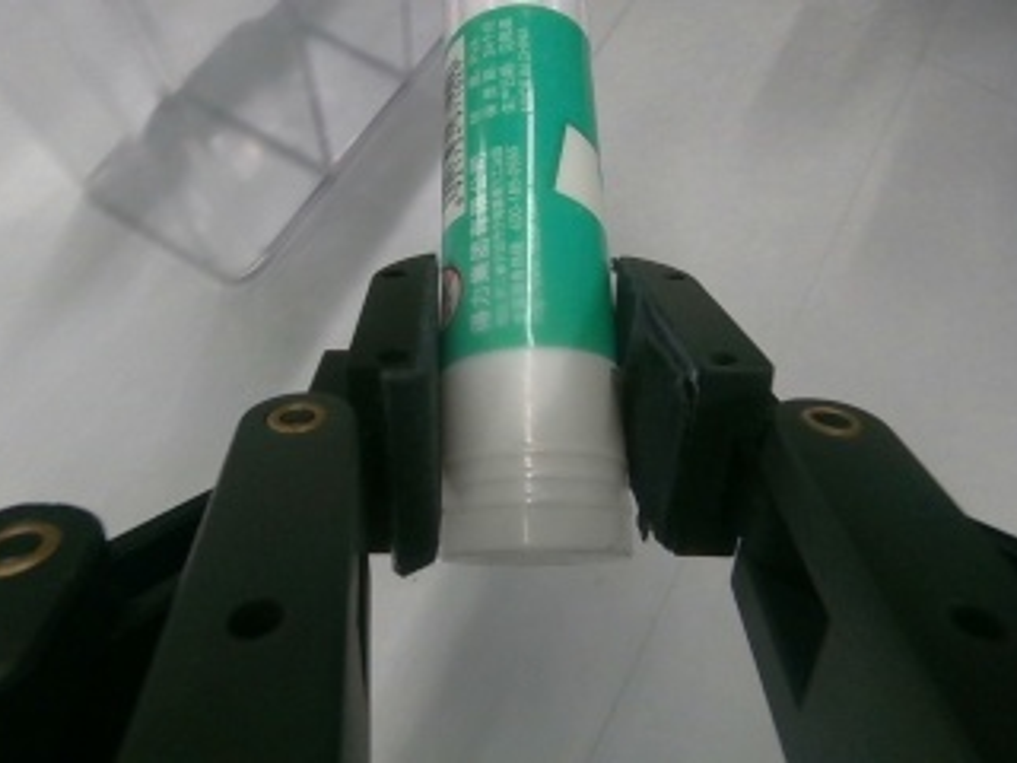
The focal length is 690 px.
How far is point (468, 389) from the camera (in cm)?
8.1
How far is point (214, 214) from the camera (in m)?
0.193
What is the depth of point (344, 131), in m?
0.205
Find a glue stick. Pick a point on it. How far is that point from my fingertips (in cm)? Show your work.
Where the fingertips would meet: at (510, 352), depth: about 10.8 cm
Glue stick: at (532, 443), depth: about 7.7 cm
Forward = object depth - fingertip depth = 7.7 - 10.8 = -3.1 cm
Right of the fingertips: about 0.1 cm
Down from the fingertips: about 1.1 cm
Distance = sqrt(forward^2 + right^2 + down^2) = sqrt((-3.1)^2 + 0.1^2 + 1.1^2) = 3.3 cm
